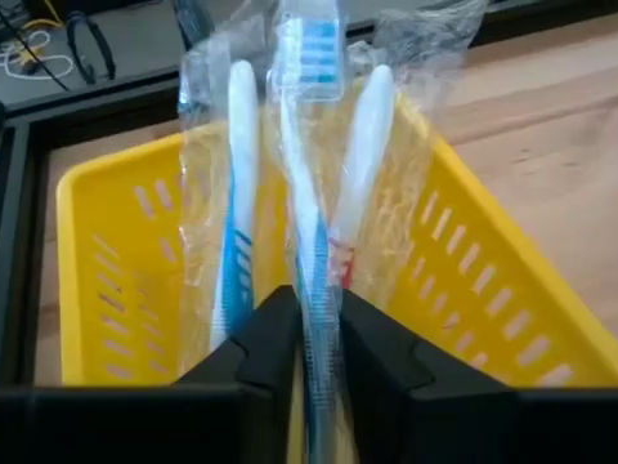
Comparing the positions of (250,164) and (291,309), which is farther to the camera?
(250,164)

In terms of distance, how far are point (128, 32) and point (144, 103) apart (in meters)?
1.881

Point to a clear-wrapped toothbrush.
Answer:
(301,183)

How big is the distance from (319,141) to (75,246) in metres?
0.076

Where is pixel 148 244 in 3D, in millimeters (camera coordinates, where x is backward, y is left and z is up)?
(-145, 57, -4)

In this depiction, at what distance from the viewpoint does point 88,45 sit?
152.9 cm

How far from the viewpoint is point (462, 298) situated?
0.132m

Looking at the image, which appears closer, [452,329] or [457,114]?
[452,329]

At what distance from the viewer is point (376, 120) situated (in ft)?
0.391

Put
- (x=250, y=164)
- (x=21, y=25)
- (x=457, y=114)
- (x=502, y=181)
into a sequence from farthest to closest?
(x=21, y=25) → (x=457, y=114) → (x=502, y=181) → (x=250, y=164)

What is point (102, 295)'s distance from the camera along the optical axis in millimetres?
119

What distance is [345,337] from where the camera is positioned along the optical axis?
0.085 metres

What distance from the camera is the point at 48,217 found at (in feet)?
0.607

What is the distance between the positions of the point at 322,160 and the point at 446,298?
6.4 cm

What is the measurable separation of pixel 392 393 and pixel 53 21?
2.290 meters

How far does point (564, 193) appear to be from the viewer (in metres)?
0.181

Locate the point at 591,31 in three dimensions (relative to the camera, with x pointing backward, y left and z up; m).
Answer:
(-0.239, -0.153, 0.109)

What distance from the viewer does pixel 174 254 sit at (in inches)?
6.01
